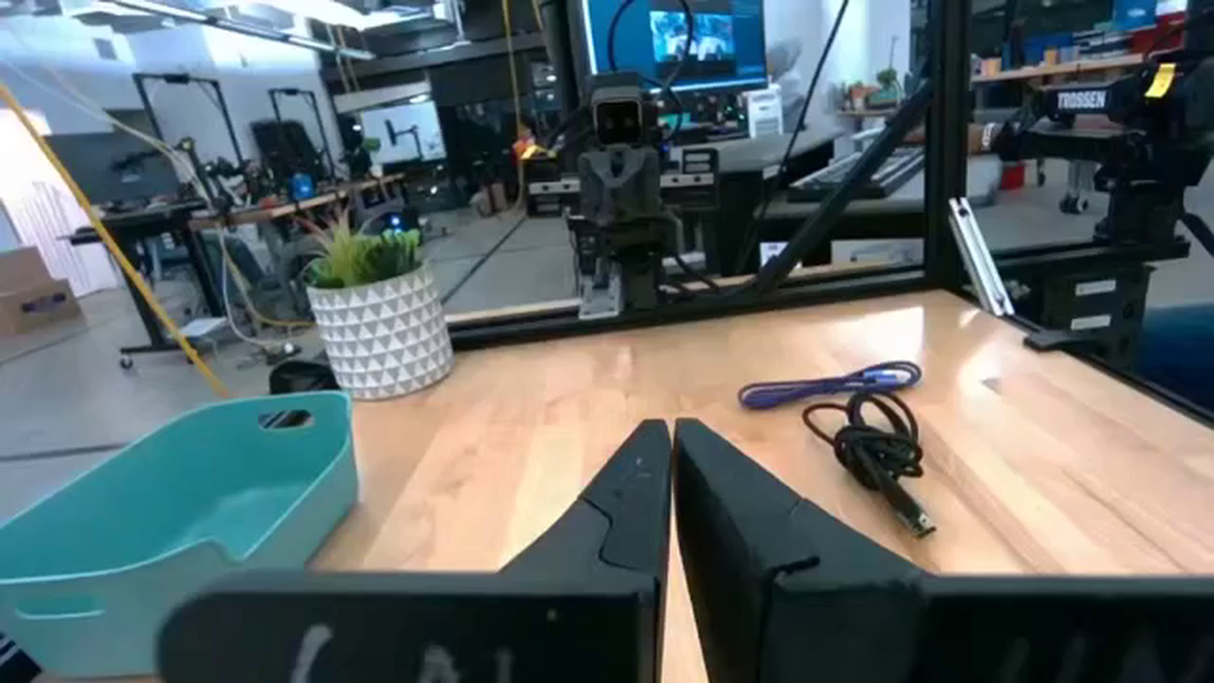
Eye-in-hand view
**Because of the potted plant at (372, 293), which side of the frame is the risky lane, right or left?**
left

**Suppose the photo fades out column by column, beginning on the right. Is the potted plant gone before the middle of the picture?**
no

